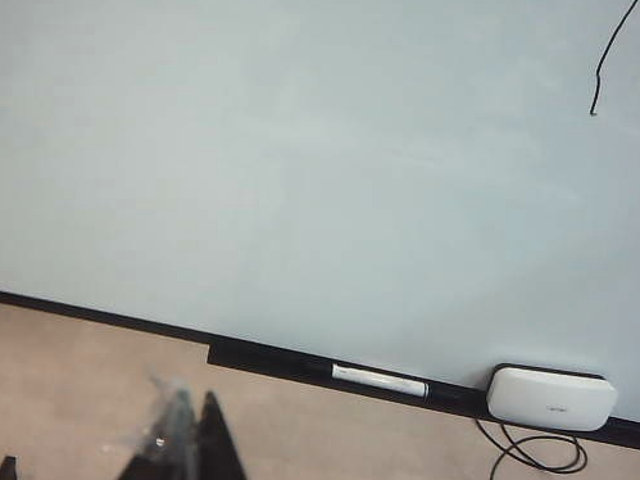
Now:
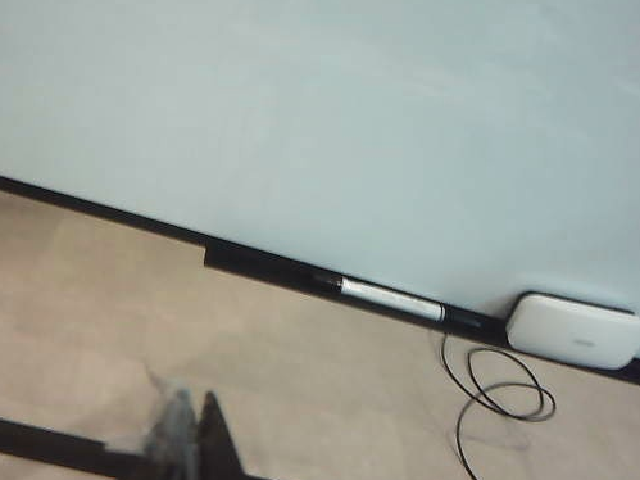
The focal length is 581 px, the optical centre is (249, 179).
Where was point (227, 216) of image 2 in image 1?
[226, 316]
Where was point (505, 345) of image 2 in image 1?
[487, 416]
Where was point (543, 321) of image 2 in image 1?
[515, 392]
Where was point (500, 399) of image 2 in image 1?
[533, 452]
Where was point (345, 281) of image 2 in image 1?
[335, 366]
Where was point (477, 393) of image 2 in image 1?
[509, 446]
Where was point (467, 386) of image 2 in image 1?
[499, 441]
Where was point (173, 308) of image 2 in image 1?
[203, 382]
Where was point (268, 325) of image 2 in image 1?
[296, 392]
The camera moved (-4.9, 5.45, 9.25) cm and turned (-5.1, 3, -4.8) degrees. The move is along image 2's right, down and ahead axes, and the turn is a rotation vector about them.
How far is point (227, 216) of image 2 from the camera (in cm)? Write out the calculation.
In image 1: (226, 316)
Lens distortion: small
Corrected for the turn = (226, 316) rotated by (5.1, -3, 4.8) degrees = (187, 259)
Parallax in y = 259 - 216 = 43 px
Pixels from centre = 259 - 179 = 80 px
Depth = (focal length · move down - pixels from centre · move ahead) / parallax = (581 · 5.45 - 80 · 9.25) / 43 = (3166.45 - 740) / 43 = 2426.45 / 43 = 56.4 cm
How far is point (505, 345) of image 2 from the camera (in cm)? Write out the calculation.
In image 1: (487, 416)
Lens distortion: small
Corrected for the turn = (487, 416) rotated by (5.1, -3, 4.8) degrees = (428, 371)
Parallax in x = 428 - 505 = -77 px
Pixels from centre = 428 - 249 = 179 px
Depth = (focal length · move right - pixels from centre · move ahead) / parallax = (581 · (-4.9) - 179 · 9.25) / (-77) = (-2846.9 - 1655.75) / (-77) = -4502.65 / (-77) = 58.5 cm
